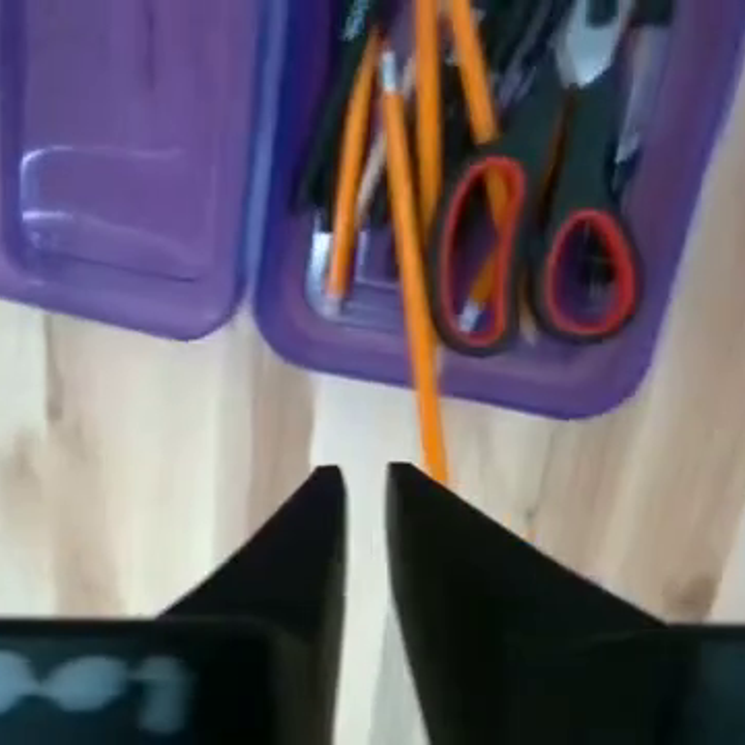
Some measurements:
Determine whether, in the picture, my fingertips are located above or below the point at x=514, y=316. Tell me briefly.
The fingertips appear below the point at x=514, y=316 in the picture.

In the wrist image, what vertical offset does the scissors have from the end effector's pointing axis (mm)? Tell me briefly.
Offset is 49 mm up.

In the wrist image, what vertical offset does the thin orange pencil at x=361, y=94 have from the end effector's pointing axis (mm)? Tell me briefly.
Offset is 70 mm up.

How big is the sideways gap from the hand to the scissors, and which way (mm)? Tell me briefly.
I'd say 68 mm right.

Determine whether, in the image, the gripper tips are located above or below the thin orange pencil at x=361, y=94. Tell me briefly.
The gripper tips appear below the thin orange pencil at x=361, y=94 in the image.

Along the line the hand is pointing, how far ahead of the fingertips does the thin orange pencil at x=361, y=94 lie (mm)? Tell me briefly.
164 mm forward.

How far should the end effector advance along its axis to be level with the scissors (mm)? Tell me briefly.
Estimated 134 mm.

